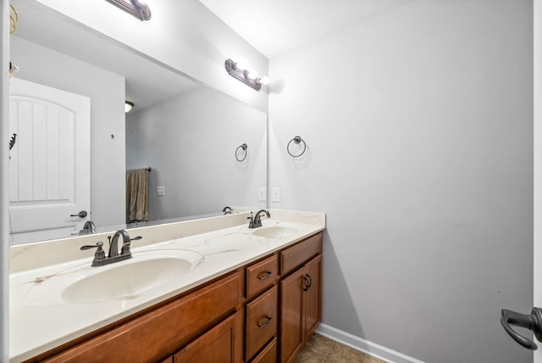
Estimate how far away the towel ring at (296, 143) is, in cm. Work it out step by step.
Edges: (297, 135), (297, 158)
Actual size: about 18.6 cm
Apparent size = 158 - 135 = 23 px
Focal length: about 220 px
Distance from the camera = focal length * actual size / apparent size = 220 * 18.6 / 23 = 177.9 cm
